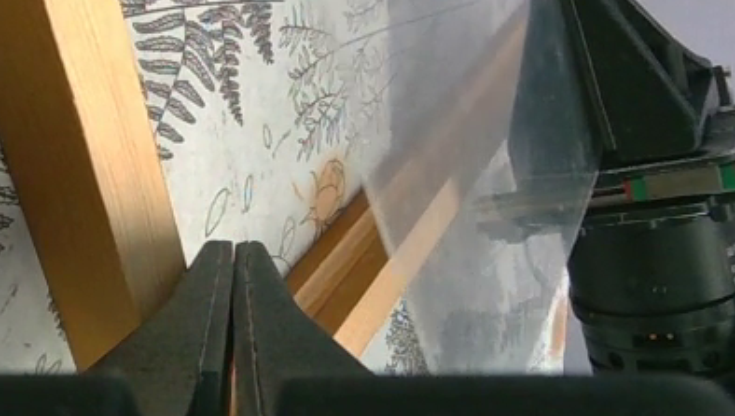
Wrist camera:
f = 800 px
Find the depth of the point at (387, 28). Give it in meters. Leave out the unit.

0.255

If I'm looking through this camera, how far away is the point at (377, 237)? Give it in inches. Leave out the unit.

9.7

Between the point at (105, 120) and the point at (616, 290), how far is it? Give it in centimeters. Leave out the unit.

20.3

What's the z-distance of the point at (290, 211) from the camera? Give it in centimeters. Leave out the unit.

21.3

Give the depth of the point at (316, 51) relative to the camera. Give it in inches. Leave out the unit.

8.5

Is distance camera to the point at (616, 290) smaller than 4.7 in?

no

